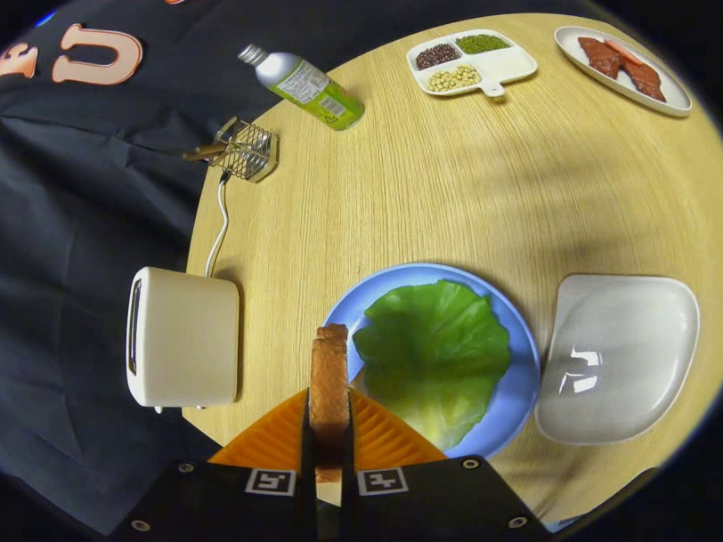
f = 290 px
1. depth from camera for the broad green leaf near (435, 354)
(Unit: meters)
0.226 metres
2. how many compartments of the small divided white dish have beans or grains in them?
Three of its compartments are filled.
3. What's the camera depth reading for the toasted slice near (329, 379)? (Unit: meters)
0.113 metres
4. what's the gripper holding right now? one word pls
Bread
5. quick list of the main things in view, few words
toaster, bottle, wire basket, divided bean dish, plate of meat, leaf on blue plate, empty white plate, bread slice
